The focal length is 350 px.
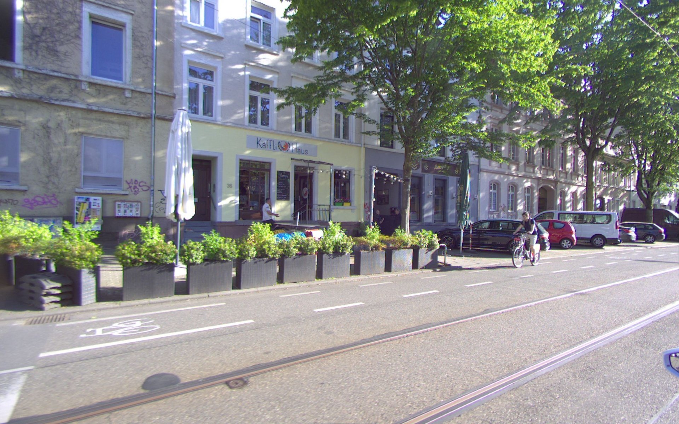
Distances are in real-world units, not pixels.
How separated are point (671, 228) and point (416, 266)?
30896mm

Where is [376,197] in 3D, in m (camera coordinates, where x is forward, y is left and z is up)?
(20.33, -1.98, 0.94)

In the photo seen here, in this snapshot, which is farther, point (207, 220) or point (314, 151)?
point (314, 151)

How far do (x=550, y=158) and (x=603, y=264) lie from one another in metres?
20.4

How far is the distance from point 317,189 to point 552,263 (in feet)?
31.6

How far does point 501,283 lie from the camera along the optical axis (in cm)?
782

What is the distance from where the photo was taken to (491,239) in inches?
598

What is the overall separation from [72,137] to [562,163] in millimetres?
33323

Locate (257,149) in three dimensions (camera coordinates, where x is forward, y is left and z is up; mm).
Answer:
(14352, 3490, 2557)

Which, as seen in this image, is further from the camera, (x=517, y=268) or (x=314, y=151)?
(x=314, y=151)

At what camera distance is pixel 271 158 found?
14682mm

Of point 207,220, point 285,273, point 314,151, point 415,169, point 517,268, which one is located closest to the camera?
point 285,273

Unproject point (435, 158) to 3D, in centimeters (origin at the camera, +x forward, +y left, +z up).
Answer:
(2053, -551, 320)

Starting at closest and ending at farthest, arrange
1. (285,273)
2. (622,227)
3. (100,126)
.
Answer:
(285,273) → (100,126) → (622,227)

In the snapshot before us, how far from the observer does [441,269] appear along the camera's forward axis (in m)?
10.0

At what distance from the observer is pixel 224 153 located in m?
13.6

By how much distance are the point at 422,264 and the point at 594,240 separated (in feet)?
47.5

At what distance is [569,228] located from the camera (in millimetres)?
18414

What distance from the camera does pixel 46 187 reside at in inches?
414

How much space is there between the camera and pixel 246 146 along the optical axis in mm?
14076

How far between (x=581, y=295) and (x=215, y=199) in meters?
11.8

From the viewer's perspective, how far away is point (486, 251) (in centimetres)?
1495

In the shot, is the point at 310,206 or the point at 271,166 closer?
the point at 271,166
